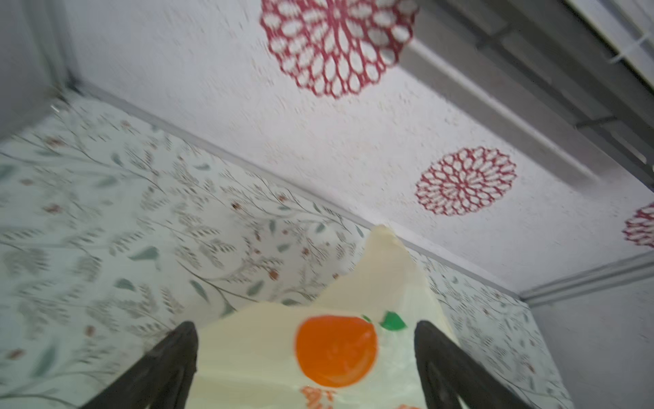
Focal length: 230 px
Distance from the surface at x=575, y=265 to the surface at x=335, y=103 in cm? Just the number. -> 70.4
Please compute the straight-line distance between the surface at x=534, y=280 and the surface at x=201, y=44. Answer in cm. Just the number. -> 93.8
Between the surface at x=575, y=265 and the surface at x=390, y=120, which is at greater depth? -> surface at x=575, y=265
